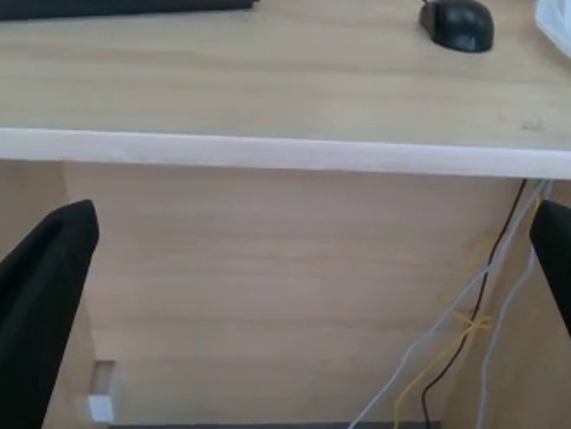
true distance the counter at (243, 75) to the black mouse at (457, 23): 20cm
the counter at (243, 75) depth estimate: 39cm
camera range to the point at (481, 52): 47cm
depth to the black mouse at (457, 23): 47cm
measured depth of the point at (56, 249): 11cm
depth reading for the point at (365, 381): 118cm
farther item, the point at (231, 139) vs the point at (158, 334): the point at (158, 334)
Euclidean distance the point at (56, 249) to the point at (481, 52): 44cm
